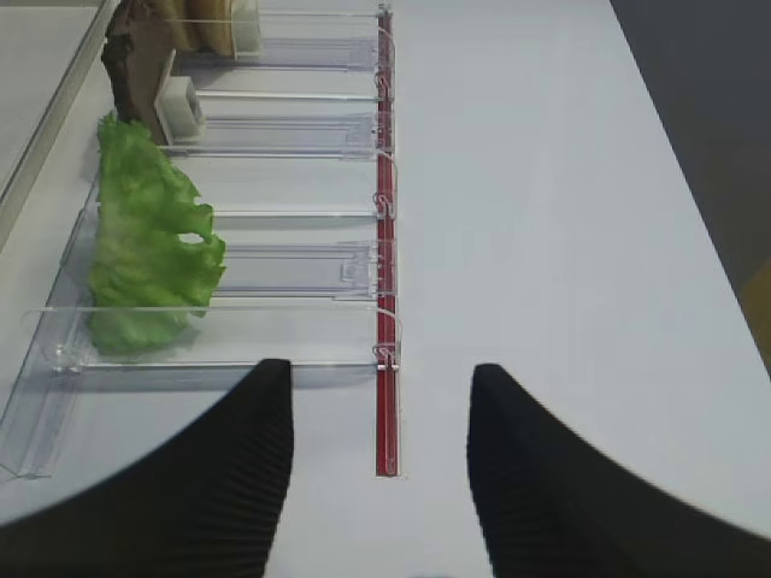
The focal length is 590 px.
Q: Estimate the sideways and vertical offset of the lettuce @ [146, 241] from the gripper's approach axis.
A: Shift 11.5 centimetres left and 2.3 centimetres down.
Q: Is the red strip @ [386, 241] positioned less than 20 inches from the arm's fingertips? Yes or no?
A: Yes
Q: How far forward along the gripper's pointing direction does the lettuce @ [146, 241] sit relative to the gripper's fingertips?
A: 16.4 centimetres ahead.
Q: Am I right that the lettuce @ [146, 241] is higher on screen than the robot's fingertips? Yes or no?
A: Yes.
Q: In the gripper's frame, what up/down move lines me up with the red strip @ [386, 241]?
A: Shift 4.8 centimetres down.
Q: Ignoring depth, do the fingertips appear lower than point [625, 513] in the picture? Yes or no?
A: No.
